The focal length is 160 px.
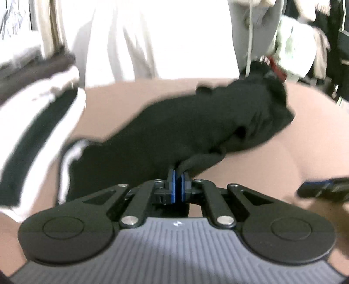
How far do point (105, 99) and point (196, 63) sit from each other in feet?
1.518

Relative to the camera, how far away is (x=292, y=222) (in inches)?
2.04

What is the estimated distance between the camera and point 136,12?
58.6 cm

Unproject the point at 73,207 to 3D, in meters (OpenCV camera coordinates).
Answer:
(-0.050, 0.033, 0.063)

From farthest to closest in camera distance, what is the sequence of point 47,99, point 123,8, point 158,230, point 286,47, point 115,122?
point 286,47
point 123,8
point 115,122
point 47,99
point 158,230

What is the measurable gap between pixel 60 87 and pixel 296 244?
433mm

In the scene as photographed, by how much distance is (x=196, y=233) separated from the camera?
5.6 cm

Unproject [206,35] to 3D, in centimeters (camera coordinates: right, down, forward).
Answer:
(15.4, -51.9, 67.8)

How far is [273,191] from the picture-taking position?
0.743ft

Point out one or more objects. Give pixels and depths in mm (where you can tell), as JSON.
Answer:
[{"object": "black garment", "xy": [185, 122]}, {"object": "brown bed cover", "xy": [294, 152], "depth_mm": 297}]

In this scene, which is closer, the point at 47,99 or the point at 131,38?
the point at 47,99

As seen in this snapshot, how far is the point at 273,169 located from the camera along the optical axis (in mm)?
266

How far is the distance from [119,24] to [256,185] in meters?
0.861

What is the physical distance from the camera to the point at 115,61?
73.5 cm

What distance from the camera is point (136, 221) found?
0.061 metres

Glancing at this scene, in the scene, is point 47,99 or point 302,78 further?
point 302,78

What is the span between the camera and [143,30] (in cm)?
63.1

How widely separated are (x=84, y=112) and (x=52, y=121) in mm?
186
